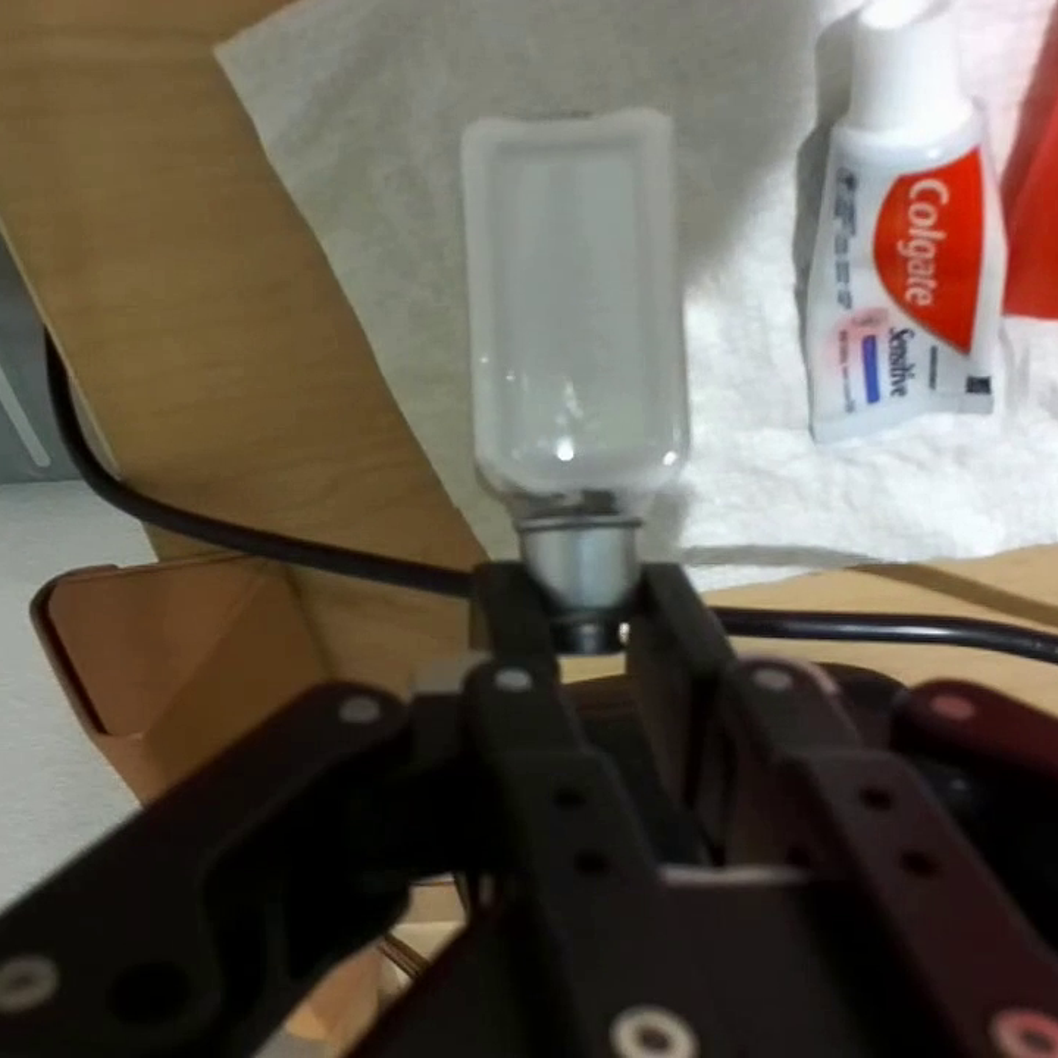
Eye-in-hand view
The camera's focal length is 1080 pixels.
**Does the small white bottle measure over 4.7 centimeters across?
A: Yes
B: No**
B

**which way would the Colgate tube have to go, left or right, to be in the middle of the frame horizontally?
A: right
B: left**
B

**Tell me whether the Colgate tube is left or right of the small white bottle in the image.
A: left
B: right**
B

